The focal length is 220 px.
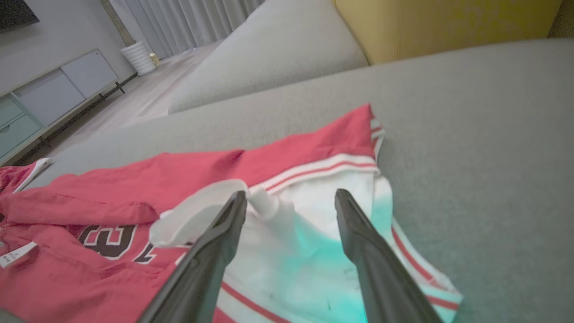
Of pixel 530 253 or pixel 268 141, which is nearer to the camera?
pixel 530 253

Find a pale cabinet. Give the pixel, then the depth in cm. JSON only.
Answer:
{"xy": [49, 94], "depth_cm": 179.3}

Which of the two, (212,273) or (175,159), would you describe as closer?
(212,273)

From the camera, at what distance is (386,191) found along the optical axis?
139 millimetres

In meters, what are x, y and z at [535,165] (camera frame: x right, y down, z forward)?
(0.172, -0.010, 0.145)

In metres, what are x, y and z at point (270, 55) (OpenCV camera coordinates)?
(-0.045, -0.327, 0.581)

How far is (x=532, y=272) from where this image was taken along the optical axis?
10.7 cm

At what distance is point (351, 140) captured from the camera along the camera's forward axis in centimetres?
17.4

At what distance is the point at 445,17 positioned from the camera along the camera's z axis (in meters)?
0.37

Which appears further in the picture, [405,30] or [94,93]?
[94,93]

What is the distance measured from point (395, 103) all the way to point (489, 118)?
0.270 ft

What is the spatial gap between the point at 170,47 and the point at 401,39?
4.15 meters

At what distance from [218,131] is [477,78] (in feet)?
1.02

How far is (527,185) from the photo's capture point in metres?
0.14

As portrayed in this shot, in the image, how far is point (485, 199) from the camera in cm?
13.8

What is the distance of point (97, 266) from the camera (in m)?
0.16

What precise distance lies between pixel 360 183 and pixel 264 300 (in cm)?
9.1

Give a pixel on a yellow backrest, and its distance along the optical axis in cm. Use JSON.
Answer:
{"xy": [439, 22], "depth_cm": 37.9}

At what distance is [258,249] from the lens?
0.406 ft
